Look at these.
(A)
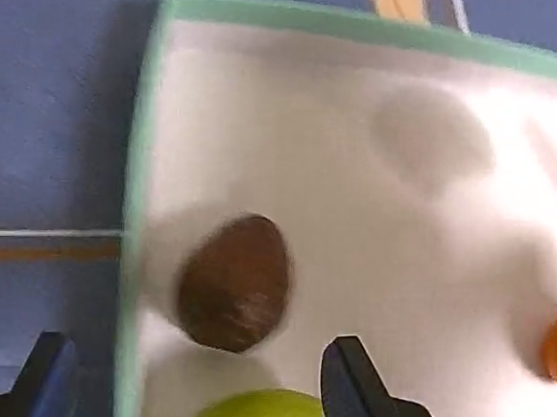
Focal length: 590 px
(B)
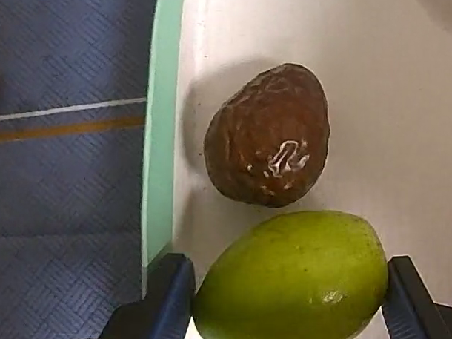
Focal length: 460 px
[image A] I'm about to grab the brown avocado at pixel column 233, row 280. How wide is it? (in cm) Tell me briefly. Looks like 4.1 cm.
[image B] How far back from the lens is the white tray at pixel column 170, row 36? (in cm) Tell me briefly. 12.8 cm from the camera.
